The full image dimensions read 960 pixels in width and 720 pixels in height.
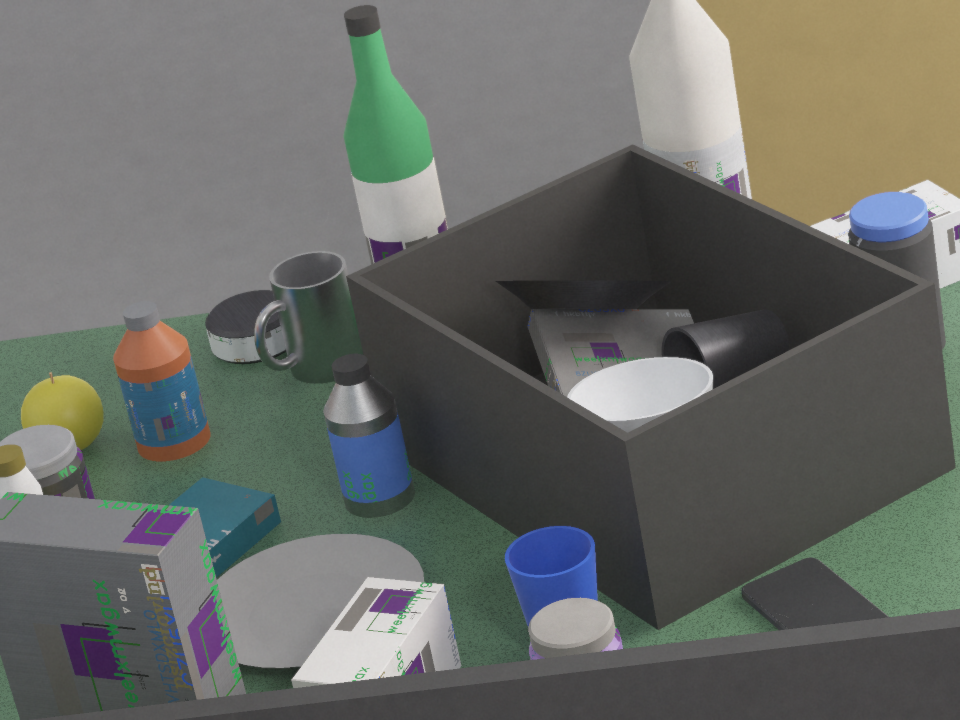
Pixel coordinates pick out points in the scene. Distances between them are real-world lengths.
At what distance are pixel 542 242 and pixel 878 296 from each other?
1.135 feet

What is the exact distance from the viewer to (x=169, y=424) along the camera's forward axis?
104.45 inches

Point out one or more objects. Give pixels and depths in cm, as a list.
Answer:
- can [240,327]: 278.9 cm
- box [385,635]: 223.7 cm

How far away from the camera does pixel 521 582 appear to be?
7.406ft

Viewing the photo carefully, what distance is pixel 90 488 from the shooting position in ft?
8.405

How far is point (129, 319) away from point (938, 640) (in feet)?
2.996

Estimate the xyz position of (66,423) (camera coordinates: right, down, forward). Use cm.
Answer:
(-36.3, 5.6, 267.1)

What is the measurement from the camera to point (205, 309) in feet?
15.585

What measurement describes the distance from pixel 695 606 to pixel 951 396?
1.135 feet

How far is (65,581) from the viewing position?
7.148 feet

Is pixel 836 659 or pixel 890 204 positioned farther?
pixel 890 204

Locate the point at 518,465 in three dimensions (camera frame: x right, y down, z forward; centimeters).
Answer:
(3.0, 8.3, 240.8)

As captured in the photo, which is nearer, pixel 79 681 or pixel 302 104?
pixel 79 681

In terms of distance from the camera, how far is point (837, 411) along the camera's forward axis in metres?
2.346

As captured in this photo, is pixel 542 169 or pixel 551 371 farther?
pixel 542 169

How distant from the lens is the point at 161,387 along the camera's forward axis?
2.635 meters

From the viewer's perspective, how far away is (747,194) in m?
2.721

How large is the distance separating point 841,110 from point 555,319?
156.0 cm
